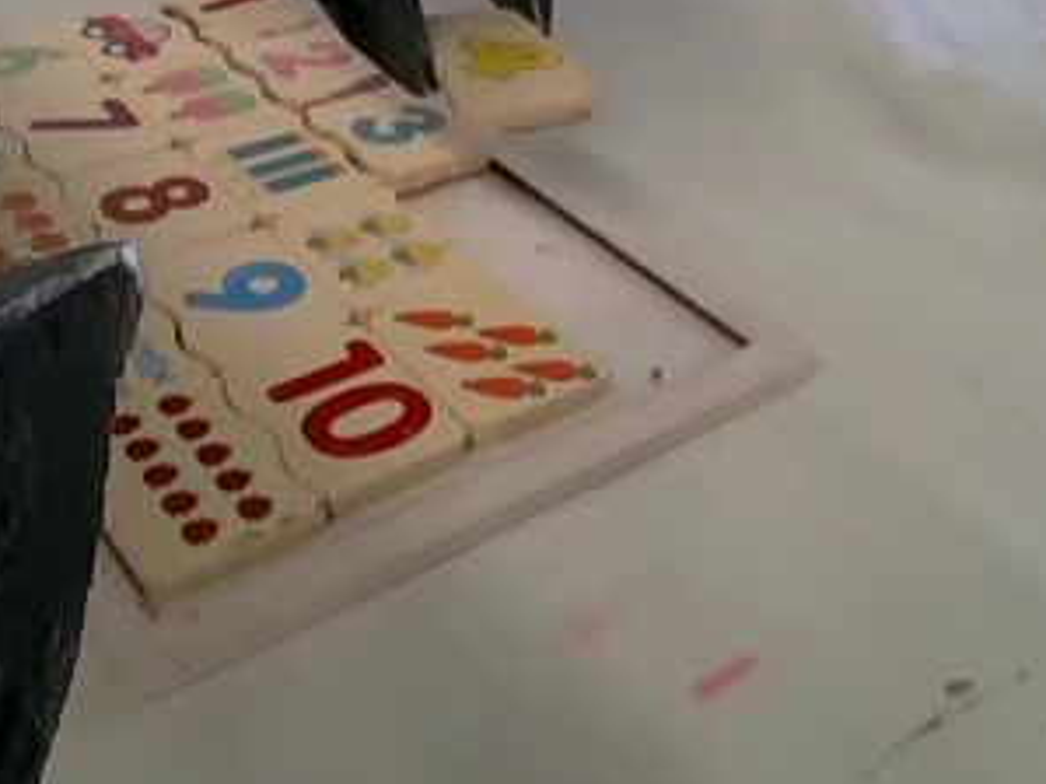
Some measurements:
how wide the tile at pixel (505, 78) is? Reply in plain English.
In reality, the tile at pixel (505, 78) is 2.5 cm wide.
